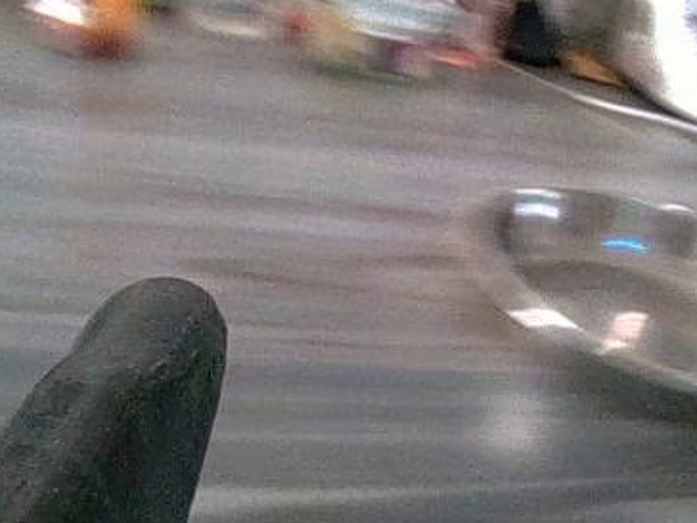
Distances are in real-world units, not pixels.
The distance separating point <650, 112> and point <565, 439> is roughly 48.2 centimetres.
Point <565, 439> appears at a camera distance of 23.2 centimetres.
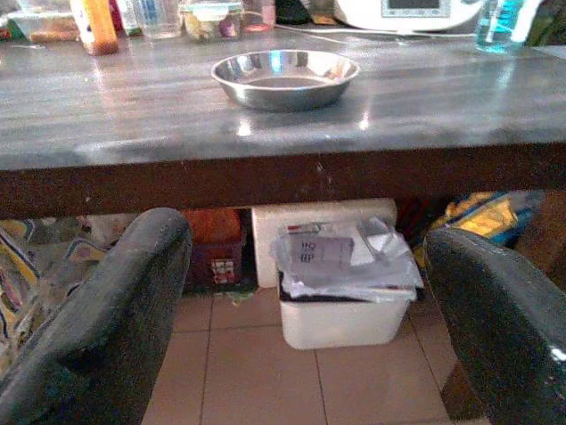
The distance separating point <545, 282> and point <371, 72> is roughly 44.2 centimetres.
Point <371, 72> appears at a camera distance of 46.1 centimetres.
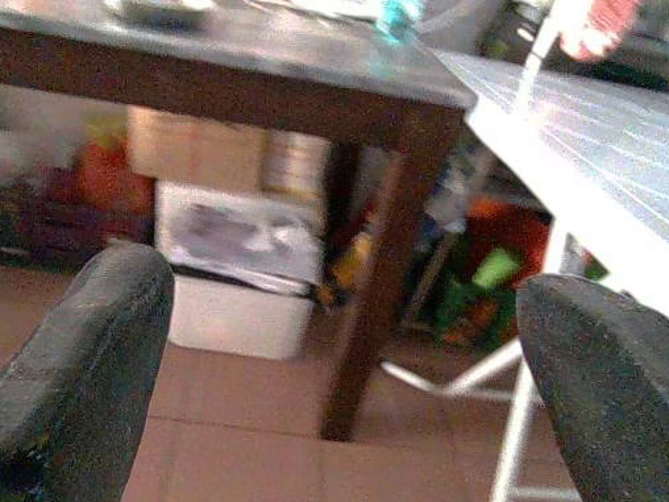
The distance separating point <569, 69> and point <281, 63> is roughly 60.6 centimetres.
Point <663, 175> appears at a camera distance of 50.2 centimetres.
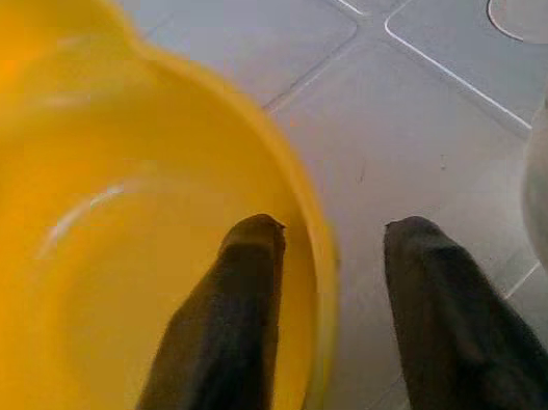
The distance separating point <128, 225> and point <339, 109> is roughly 8.5 centimetres.
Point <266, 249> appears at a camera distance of 7.7 centimetres.
